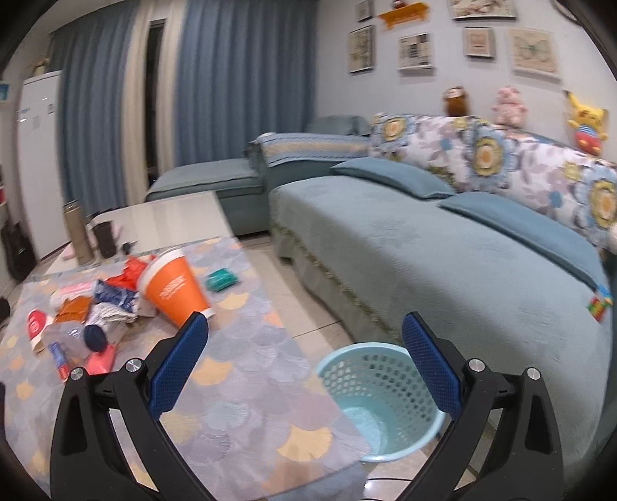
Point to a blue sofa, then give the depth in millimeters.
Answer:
(444, 251), 508 millimeters

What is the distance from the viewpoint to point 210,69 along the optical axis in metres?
1.661

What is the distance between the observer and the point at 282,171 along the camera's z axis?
1.196 meters

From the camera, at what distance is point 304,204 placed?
910mm

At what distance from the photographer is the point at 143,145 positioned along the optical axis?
67.50 inches

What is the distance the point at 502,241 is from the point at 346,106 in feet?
6.125

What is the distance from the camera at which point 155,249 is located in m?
0.558

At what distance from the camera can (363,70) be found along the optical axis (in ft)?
4.994

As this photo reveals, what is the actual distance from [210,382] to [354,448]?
0.186 meters

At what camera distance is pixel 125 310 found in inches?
11.26

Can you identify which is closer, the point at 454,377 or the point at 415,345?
the point at 454,377

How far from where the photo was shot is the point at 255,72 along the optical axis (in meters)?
1.856

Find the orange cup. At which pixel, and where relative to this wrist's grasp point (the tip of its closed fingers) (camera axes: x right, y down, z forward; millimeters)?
(176,293), offset (-185, 23, 163)

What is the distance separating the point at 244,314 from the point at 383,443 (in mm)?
504

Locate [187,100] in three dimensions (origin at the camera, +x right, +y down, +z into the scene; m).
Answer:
(-1.146, -1.432, 1.725)

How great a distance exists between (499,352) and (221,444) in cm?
45.5

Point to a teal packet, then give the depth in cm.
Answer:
[221, 279], 41.1 cm

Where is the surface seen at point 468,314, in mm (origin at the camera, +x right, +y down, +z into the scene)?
(305, 122, 365)

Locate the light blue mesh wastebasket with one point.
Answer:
[382, 401]

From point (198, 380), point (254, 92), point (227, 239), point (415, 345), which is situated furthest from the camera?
point (254, 92)

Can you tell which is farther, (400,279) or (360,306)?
(360,306)
